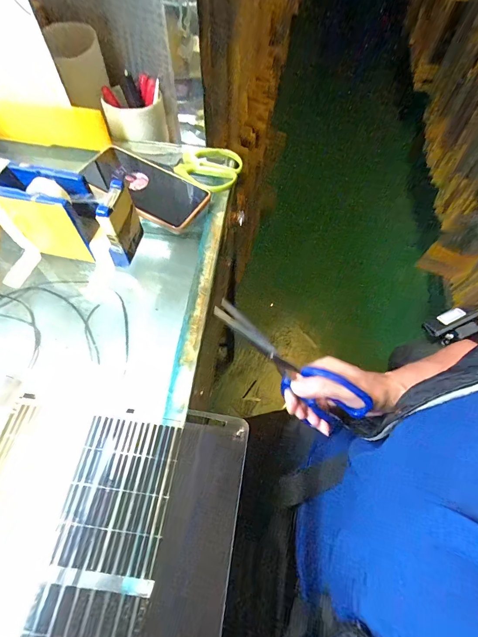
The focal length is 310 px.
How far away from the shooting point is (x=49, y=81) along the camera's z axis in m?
0.40

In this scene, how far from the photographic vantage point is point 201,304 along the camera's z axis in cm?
34.3

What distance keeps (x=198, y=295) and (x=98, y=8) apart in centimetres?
40.5

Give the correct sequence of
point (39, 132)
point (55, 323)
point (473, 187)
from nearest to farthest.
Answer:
point (39, 132)
point (55, 323)
point (473, 187)

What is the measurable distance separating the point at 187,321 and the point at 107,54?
42.5 centimetres

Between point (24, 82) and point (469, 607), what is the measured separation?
2.058ft

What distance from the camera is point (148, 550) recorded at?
230 millimetres

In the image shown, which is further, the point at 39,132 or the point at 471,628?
the point at 39,132

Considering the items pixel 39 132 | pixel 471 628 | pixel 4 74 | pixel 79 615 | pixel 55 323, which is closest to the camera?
pixel 471 628

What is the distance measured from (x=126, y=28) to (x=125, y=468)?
0.54 meters

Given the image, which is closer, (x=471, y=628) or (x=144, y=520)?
(x=471, y=628)

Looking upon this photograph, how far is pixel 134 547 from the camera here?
0.757ft

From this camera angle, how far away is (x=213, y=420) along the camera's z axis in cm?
28.0

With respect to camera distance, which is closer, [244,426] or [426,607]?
[426,607]

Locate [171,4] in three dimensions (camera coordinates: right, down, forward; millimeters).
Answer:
(-67, -311, 341)

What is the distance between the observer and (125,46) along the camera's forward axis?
0.46 m

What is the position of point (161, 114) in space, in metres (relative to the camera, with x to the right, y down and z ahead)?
(-0.109, -0.281, 0.467)

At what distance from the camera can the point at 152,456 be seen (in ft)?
0.86

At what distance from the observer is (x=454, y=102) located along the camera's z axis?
1212 mm

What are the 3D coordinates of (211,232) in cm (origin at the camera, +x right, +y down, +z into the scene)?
(-3.3, -9.9, 39.0)

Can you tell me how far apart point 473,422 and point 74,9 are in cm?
65.4

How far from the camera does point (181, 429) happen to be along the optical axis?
0.901 ft

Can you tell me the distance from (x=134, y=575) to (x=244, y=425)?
0.14m
